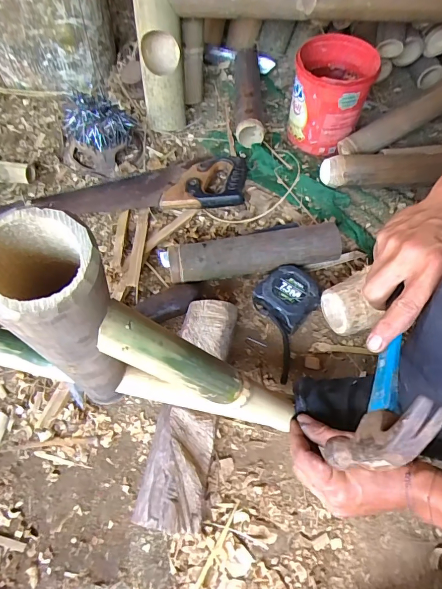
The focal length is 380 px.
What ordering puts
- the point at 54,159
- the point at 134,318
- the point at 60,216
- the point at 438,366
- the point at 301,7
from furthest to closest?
the point at 54,159, the point at 301,7, the point at 438,366, the point at 134,318, the point at 60,216

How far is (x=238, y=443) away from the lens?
476 mm

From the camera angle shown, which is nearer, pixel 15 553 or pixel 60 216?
pixel 60 216

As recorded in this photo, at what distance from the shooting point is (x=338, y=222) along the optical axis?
647 mm

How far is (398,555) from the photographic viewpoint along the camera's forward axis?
1.390 feet

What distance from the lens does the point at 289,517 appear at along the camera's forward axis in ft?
1.428

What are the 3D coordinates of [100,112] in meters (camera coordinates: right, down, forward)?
(-0.208, -0.314, 0.647)

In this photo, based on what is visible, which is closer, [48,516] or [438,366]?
[438,366]

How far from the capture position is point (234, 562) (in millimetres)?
407

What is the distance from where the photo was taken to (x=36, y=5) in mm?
653

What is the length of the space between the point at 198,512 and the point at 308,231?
1.319ft

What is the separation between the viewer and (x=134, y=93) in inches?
30.70

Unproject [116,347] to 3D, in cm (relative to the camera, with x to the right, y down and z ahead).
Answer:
(-6.4, 3.2, 23.1)

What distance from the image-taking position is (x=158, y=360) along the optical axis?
25.5cm

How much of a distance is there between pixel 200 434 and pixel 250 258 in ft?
0.839

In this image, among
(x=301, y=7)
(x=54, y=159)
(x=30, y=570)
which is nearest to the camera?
(x=30, y=570)

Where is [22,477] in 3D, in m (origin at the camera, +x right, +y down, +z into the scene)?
(-0.236, 0.218, 0.449)

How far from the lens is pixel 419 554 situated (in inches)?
16.74

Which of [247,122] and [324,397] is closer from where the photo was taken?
[324,397]

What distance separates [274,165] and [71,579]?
0.660 meters

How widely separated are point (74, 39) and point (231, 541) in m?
0.871

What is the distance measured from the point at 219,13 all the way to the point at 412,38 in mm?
428

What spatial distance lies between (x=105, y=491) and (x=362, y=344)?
39.1cm
